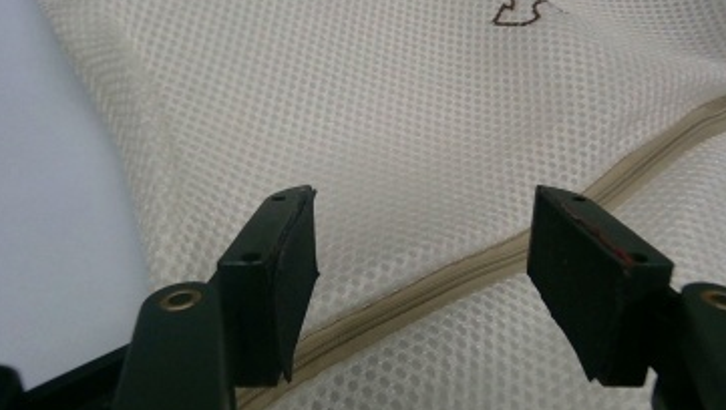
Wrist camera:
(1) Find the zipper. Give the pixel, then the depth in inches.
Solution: [439, 278], 6 in
